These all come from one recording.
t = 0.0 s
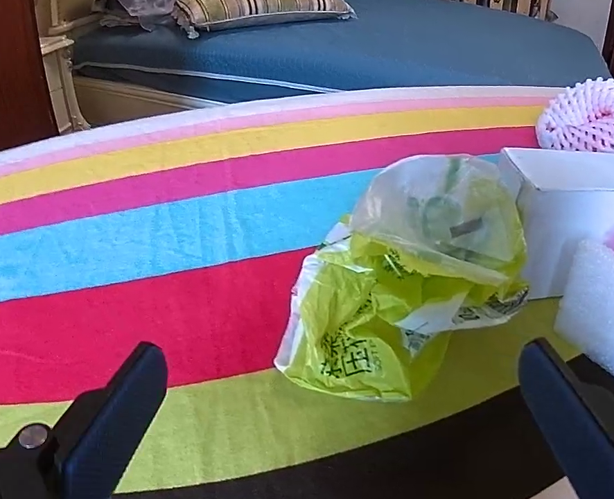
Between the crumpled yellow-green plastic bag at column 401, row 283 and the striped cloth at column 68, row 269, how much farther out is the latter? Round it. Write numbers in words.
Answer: three inches
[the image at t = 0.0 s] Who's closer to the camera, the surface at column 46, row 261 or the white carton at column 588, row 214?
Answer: the white carton at column 588, row 214
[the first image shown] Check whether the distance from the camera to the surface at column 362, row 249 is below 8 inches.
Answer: yep
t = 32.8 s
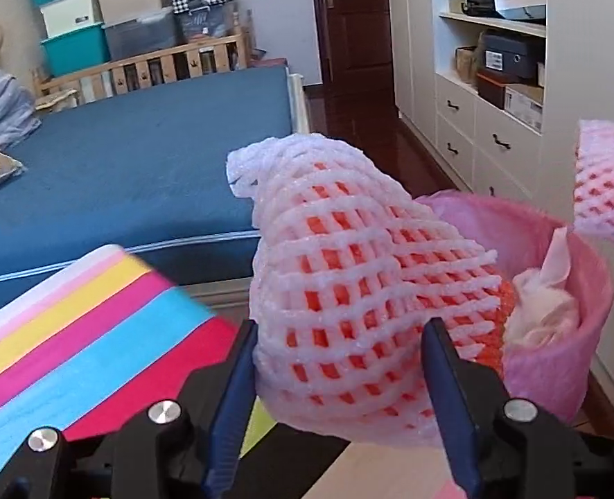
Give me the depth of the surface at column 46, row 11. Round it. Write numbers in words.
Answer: one hundred inches
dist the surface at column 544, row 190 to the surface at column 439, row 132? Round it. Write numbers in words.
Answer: forty inches
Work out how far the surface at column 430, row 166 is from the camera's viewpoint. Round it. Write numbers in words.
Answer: ninety inches
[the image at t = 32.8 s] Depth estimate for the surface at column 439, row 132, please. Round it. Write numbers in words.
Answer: seventy-nine inches
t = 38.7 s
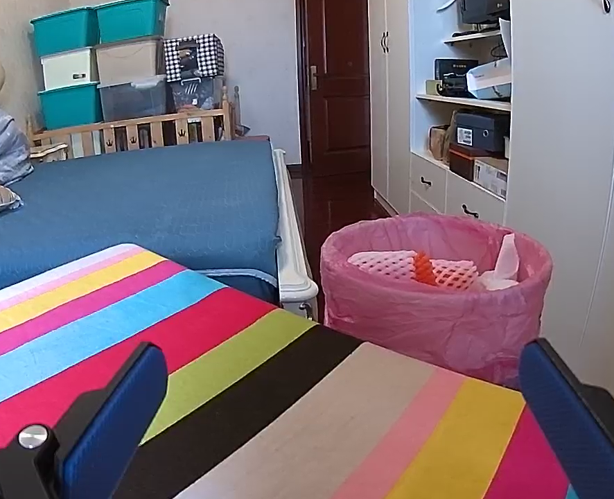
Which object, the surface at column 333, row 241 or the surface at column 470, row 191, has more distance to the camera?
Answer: the surface at column 470, row 191
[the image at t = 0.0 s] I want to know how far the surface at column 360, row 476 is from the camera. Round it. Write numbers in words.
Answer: five inches
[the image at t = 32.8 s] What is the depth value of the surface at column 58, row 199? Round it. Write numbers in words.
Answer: thirty-seven inches
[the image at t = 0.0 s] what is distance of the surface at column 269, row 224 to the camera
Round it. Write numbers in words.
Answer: ten inches
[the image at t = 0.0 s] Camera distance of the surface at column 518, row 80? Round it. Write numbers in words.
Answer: thirty-four inches
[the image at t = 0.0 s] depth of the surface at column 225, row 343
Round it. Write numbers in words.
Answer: seven inches
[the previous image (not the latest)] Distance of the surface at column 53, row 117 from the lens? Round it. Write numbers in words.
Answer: seventy-six inches
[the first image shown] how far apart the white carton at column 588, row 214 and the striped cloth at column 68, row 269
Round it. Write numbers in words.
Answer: ten inches
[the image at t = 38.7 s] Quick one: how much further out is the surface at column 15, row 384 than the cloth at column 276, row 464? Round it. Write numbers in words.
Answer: two inches
